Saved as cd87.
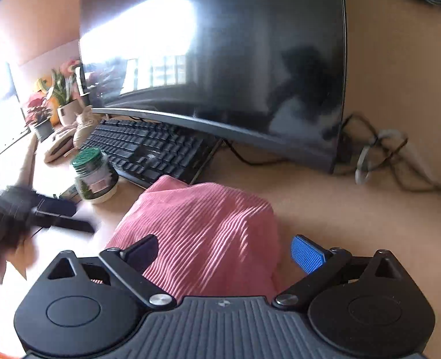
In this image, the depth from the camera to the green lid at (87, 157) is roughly 0.287 meters.
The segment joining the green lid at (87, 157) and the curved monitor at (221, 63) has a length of 0.239 meters.
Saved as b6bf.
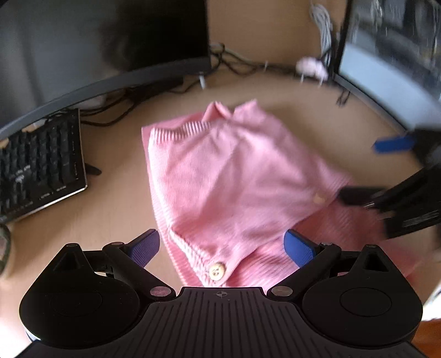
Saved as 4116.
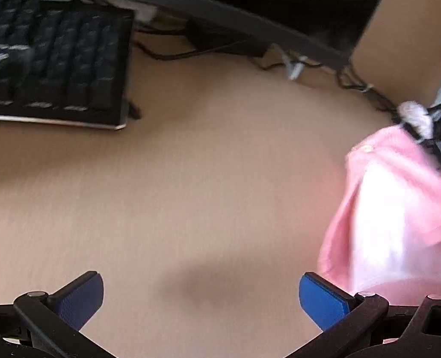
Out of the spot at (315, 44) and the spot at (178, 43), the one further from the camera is the spot at (178, 43).
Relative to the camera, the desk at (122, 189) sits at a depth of 0.212 meters.
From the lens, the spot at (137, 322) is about 0.160 meters away.
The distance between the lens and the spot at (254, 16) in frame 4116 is 0.236 meters.
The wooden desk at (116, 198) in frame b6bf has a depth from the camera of 0.216 meters.
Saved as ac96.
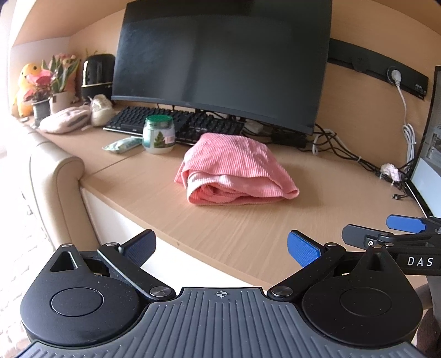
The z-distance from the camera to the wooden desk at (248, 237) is 0.275 meters.
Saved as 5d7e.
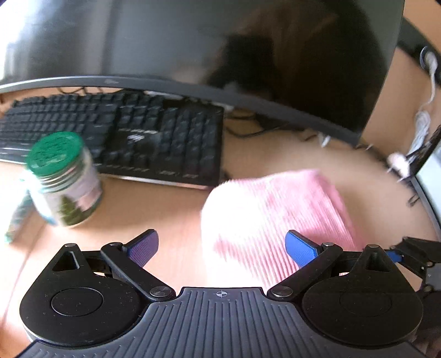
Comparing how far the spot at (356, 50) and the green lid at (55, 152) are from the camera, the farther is the spot at (356, 50).
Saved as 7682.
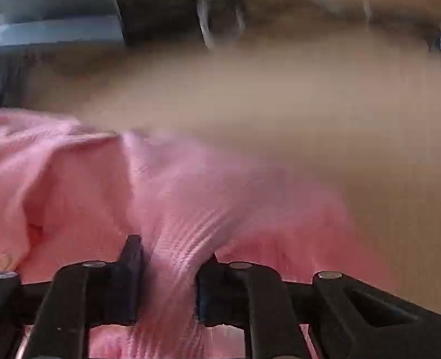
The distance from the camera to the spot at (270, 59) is 0.399 meters.
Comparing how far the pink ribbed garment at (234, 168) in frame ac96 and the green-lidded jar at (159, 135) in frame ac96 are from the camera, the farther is the green-lidded jar.
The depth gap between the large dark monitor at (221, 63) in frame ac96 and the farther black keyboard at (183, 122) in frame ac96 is 0.086 meters.
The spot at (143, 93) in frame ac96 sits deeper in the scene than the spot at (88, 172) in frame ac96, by 0.226 meters.
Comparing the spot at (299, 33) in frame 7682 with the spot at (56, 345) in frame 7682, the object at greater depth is the spot at (299, 33) in frame 7682.
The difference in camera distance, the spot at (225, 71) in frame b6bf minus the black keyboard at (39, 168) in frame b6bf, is 0.216 meters.
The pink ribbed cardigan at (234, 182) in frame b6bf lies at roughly 0.196 meters from the camera.
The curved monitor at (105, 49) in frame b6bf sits 0.162 meters from the camera.
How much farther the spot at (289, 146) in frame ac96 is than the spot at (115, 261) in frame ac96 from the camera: 0.532 meters.
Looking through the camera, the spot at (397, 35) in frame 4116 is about 0.436 meters away.
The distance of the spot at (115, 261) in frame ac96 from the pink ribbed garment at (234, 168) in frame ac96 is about 0.279 meters.
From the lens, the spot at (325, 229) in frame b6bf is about 0.168 meters away.
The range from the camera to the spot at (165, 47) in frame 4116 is 0.350 meters.
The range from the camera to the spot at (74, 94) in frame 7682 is 0.428 meters.
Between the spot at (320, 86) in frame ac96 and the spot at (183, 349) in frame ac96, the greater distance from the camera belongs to the spot at (320, 86) in frame ac96.
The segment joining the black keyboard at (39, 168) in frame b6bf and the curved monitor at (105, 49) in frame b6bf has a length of 0.164 meters.
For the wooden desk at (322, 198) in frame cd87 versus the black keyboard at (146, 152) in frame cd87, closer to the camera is the wooden desk.
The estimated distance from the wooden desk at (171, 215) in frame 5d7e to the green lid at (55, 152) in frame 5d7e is 0.130 meters.
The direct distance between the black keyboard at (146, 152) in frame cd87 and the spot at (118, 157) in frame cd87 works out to 0.066 meters.
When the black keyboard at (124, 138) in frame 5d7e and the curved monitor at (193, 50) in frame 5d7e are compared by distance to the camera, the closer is the curved monitor.
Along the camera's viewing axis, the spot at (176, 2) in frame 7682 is 0.433 meters out.
